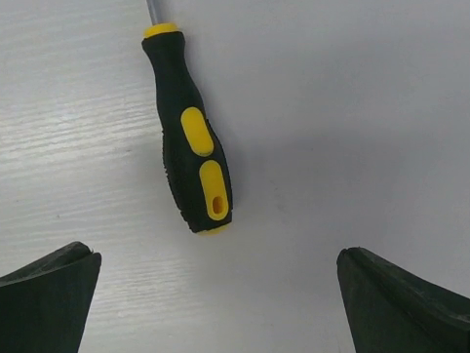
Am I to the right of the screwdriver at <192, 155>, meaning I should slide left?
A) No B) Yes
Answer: B) Yes
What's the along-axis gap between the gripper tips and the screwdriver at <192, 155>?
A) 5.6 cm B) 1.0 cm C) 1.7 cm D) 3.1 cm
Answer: A) 5.6 cm
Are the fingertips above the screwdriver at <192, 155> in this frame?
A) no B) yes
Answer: A) no
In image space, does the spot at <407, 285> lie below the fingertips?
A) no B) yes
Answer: B) yes
